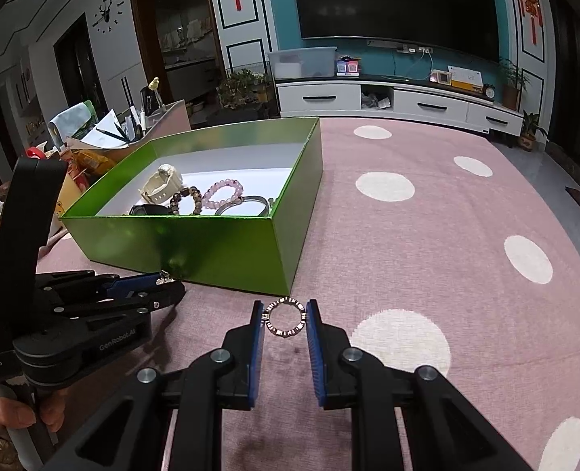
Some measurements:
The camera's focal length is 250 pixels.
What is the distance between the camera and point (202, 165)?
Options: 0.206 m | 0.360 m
0.360 m
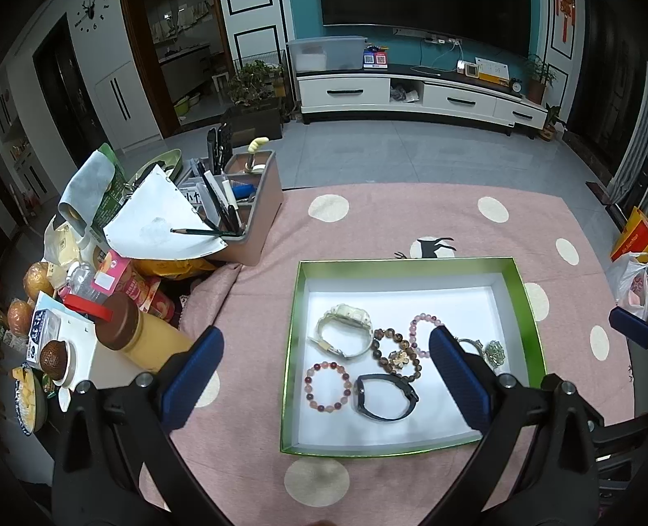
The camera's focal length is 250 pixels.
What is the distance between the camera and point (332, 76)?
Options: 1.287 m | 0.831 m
1.287 m
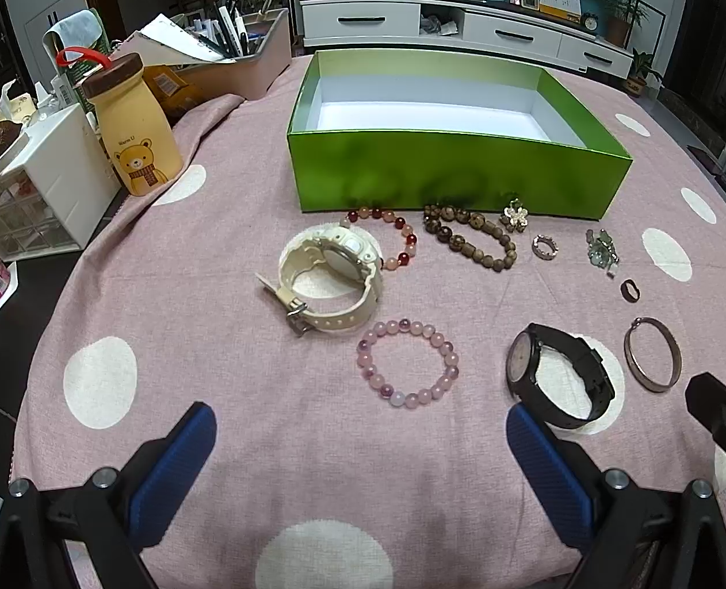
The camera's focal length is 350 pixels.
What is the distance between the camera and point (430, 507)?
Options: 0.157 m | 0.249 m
0.157 m
